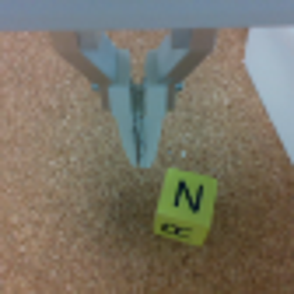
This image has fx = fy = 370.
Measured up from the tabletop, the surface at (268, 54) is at 4.3 cm.
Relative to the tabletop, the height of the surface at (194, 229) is 2.5 cm.
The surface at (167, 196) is 3.3 cm above the tabletop.
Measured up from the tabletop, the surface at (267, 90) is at 1.6 cm.
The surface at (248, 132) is 0.0 cm above the tabletop.
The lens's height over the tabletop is 24.2 cm.
